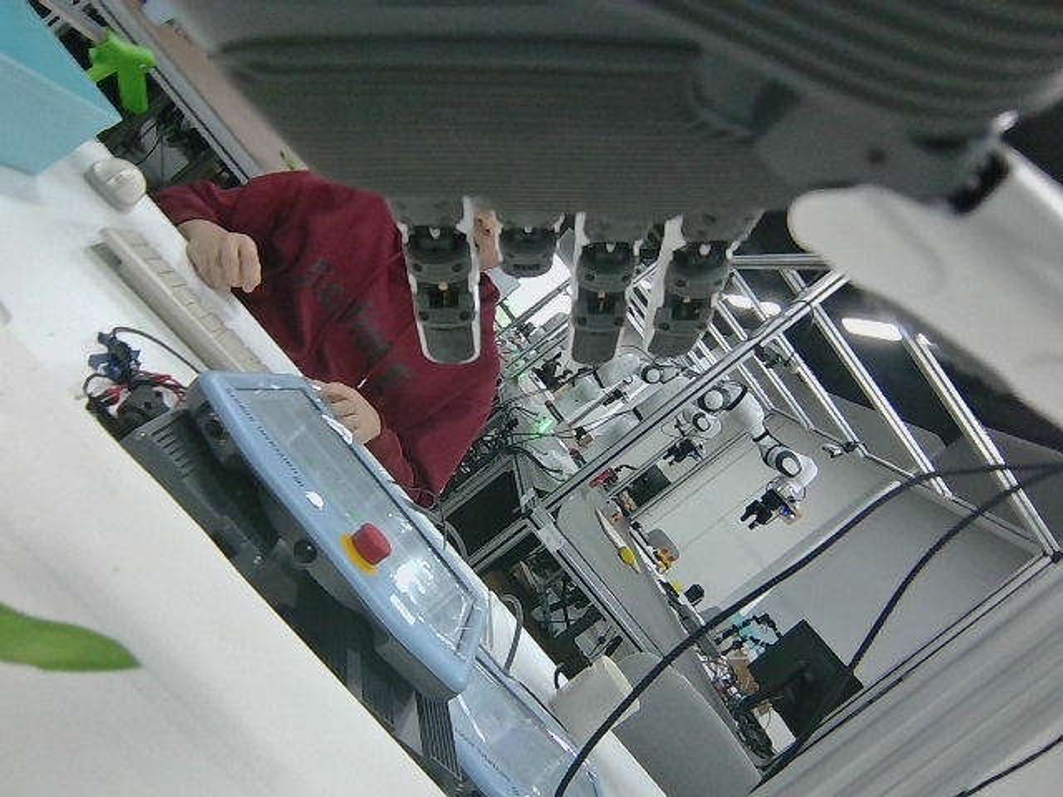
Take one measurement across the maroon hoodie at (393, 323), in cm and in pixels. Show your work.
Real span: about 56.1 cm
Edge pixels: (265, 175), (482, 425)
Apparent span = sqrt((482 - 265)^2 + (425 - 175)^2) = 331 px
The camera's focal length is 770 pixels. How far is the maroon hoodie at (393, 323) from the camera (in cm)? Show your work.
Depth = focal length * real span / apparent span = 770 * 56.1 / 331 = 130.5 cm
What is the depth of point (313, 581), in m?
0.552
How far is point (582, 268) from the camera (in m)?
0.216
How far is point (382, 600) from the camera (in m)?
0.528
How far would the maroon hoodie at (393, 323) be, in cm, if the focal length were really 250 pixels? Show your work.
Depth = focal length * real span / apparent span = 250 * 56.1 / 331 = 42.4 cm
